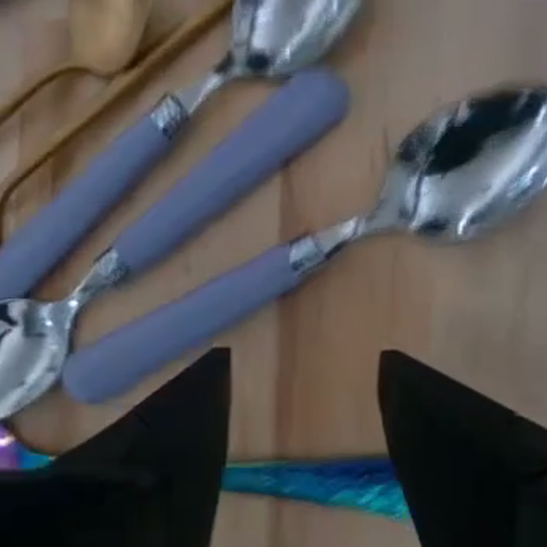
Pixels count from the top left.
Looking through the wrist camera, the vertical separation between the gripper's forward line and the silver spoon at (x=482, y=157) is 1.6 in up.
Ignoring sideways offset, the lilac handle at (x=111, y=364) is ahead of the fingertips along the gripper's axis by 2.0 in.
The along-axis distance from the fingertips to the silver spoon at (x=482, y=157) works out to 1.9 in.
Aligning the TCP with the silver spoon at (x=482, y=157) requires a shift to the right.
